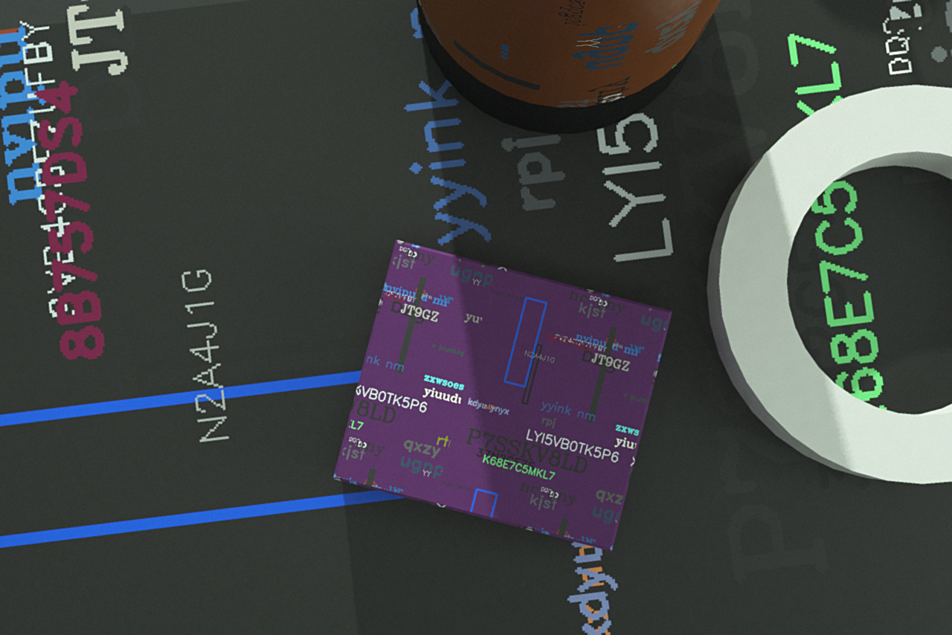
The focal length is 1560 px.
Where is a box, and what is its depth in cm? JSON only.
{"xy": [503, 395], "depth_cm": 44.0}
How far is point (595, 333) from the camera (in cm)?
44.1
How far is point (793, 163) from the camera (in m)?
0.449
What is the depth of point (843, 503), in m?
0.466
